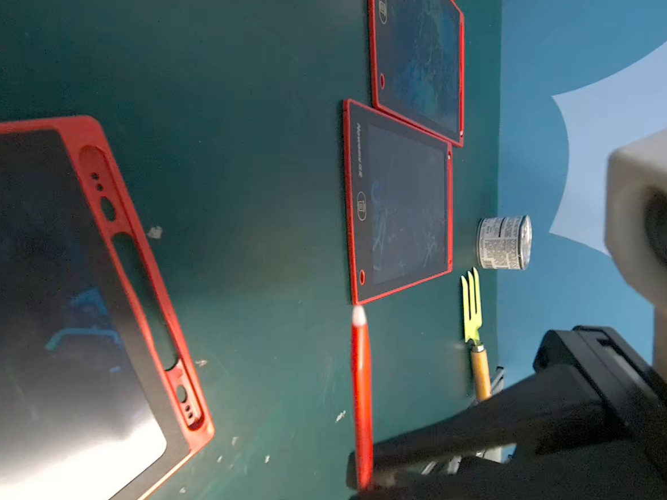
Question: Need depth of point (156, 459) from the camera. (Unit: inches)
Answer: 6.6 inches

Question: the depth at point (654, 180)? (Unit: inches)
Answer: 2.8 inches

Question: From where the camera sits, does point (123, 273) lie nearer than point (405, 436)? Reply YES or NO.
Answer: NO

Question: Please identify which of point (229, 20) and point (81, 48) is nearest the camera.
Answer: point (81, 48)

Question: Depth to point (575, 196), please. (Unit: inches)
Answer: 24.1 inches

